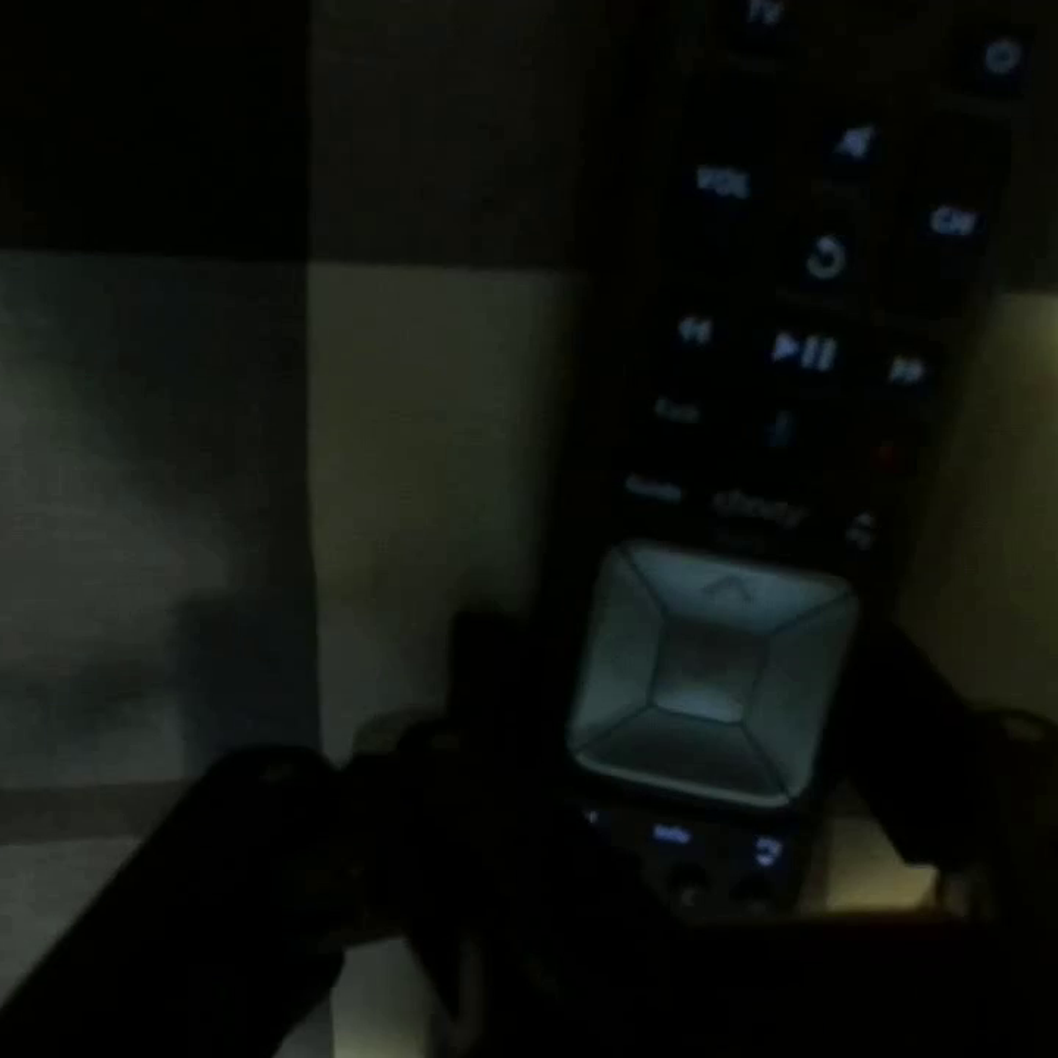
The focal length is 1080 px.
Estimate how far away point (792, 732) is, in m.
0.14
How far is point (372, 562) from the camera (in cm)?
14.4
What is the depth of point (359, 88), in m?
0.13
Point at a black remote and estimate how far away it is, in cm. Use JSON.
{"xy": [832, 112], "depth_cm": 11.5}
